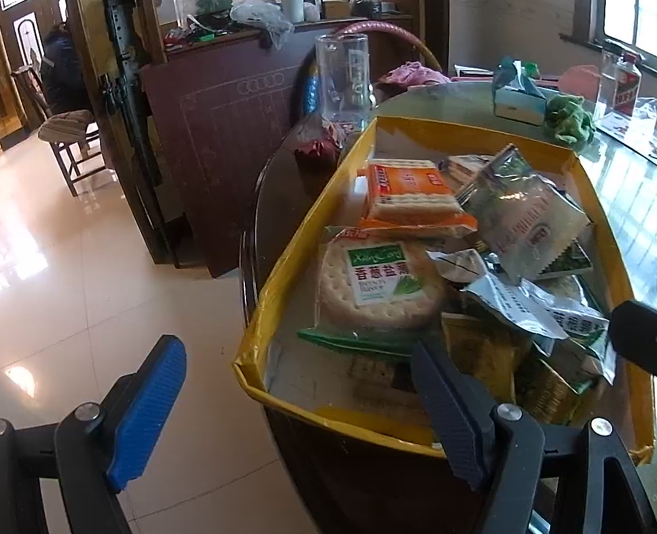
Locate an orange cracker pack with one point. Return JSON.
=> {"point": [408, 195]}
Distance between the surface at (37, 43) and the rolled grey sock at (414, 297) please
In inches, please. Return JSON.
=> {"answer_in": null}
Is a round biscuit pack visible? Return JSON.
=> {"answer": true}
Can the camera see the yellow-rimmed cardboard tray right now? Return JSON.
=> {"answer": true}
